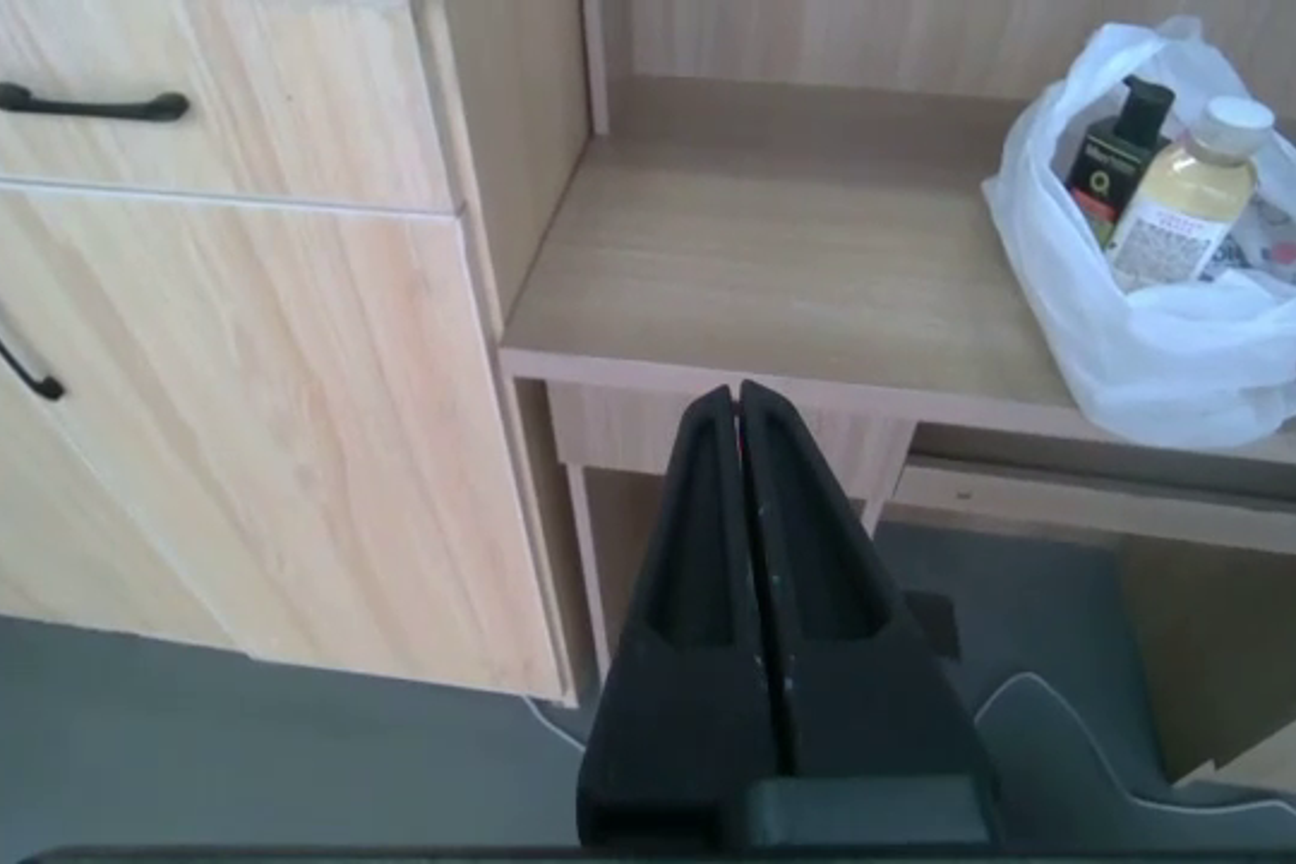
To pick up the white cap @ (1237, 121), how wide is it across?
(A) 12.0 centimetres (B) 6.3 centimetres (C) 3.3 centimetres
C
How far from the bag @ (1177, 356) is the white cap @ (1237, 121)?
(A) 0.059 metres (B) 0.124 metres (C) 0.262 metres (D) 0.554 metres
B
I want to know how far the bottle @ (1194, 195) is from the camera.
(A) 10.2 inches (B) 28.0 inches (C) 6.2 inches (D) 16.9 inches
D
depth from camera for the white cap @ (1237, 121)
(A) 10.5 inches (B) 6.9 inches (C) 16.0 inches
C
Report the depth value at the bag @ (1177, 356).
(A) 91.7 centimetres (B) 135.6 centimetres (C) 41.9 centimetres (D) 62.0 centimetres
C
